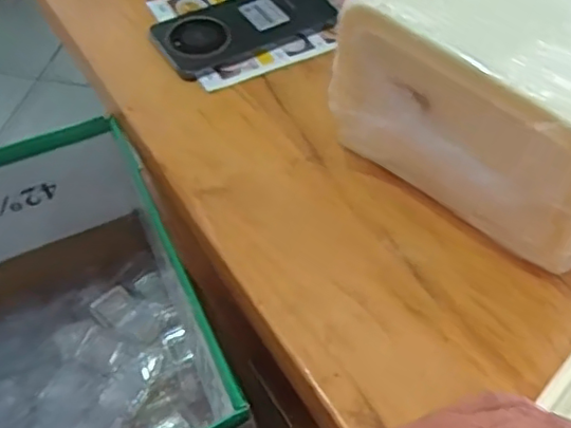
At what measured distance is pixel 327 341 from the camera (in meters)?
0.402

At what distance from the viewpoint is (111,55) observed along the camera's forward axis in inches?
24.39

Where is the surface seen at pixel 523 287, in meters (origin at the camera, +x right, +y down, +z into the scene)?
(0.163, 0.051, 0.408)

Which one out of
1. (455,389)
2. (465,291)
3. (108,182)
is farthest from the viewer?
(108,182)

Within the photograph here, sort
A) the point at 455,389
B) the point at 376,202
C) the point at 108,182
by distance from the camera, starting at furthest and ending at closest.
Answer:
1. the point at 108,182
2. the point at 376,202
3. the point at 455,389

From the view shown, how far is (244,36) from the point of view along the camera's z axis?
0.570m

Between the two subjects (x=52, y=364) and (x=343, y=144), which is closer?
(x=343, y=144)

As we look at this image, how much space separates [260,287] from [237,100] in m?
0.182

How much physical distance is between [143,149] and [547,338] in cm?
34.7

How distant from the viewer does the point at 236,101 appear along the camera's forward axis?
53.4 centimetres

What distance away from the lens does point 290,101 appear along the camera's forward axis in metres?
0.529

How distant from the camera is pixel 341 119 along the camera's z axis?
1.554ft

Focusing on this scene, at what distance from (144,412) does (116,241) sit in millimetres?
179

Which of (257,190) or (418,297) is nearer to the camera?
(418,297)

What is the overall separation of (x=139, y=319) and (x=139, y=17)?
308mm

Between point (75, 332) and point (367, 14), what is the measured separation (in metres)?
0.464

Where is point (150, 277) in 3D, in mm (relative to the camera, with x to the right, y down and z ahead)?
(-145, 71, 718)

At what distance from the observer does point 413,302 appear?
0.413m

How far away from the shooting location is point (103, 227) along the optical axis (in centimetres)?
68.0

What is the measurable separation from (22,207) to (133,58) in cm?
17.1

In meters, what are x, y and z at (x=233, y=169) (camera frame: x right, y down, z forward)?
(-0.037, -0.033, 0.483)

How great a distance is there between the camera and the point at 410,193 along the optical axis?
463 millimetres

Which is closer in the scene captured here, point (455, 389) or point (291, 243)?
point (455, 389)
